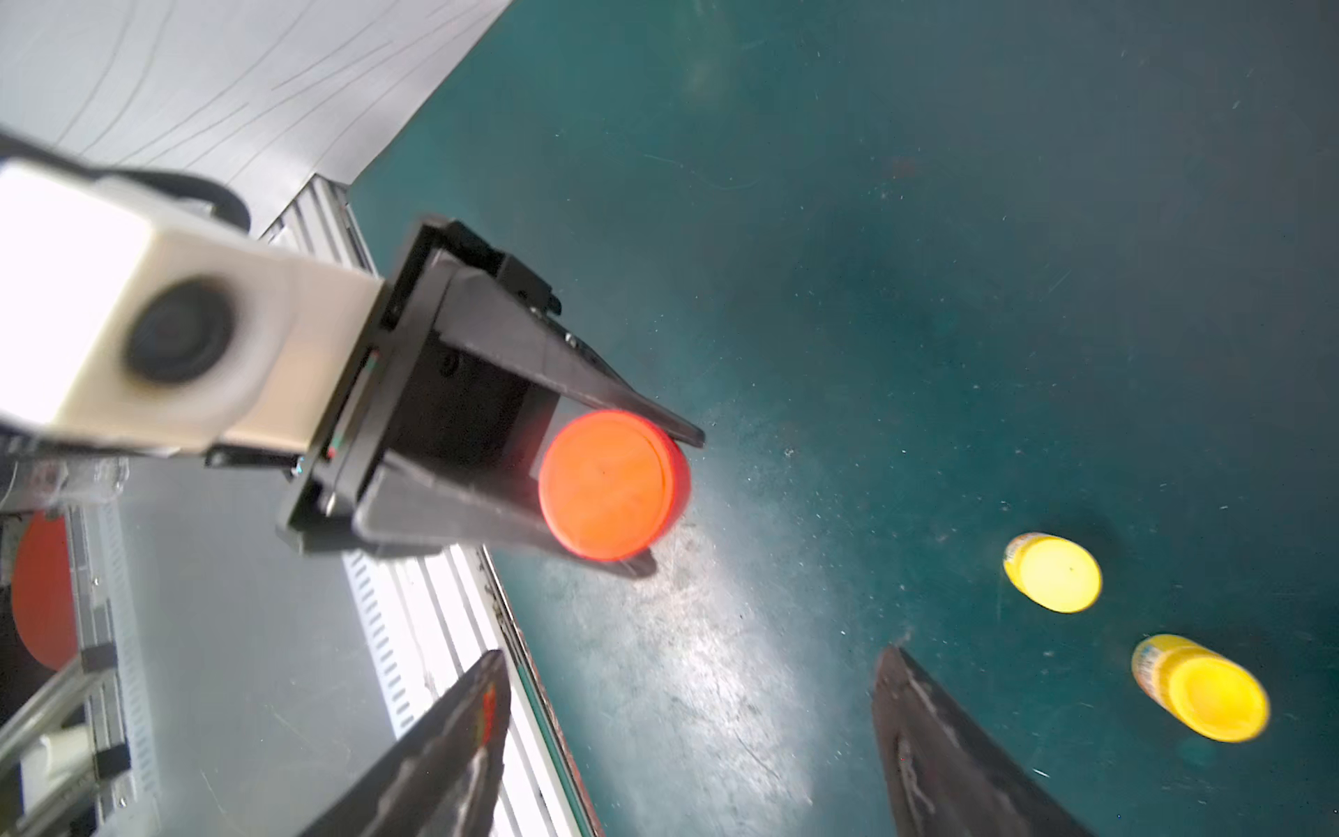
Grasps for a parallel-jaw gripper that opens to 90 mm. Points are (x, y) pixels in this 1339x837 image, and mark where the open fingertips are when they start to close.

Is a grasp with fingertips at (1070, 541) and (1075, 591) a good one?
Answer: No

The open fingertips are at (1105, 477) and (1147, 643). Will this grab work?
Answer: No

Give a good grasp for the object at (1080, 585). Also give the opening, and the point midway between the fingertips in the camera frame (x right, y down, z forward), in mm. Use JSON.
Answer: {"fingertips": [[1024, 617], [1056, 518]], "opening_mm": 55, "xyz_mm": [200, 83, 262]}

